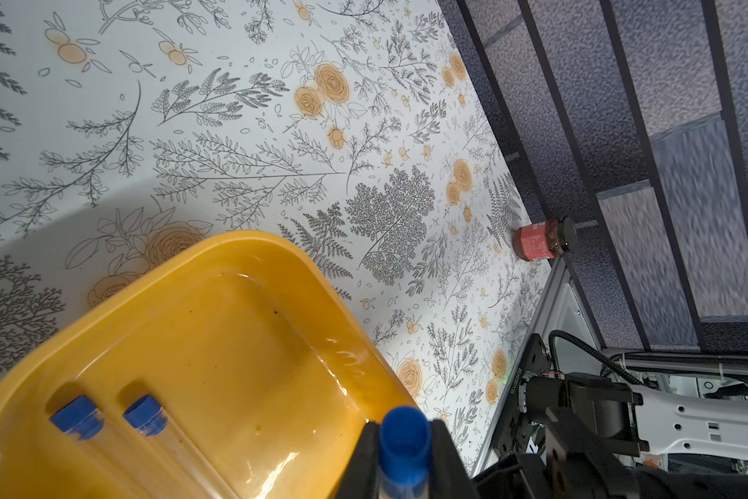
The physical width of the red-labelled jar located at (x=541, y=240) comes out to 2.2 inches.
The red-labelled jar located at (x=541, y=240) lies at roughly 19.1 inches from the camera.
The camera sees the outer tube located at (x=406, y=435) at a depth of 3.2 inches.
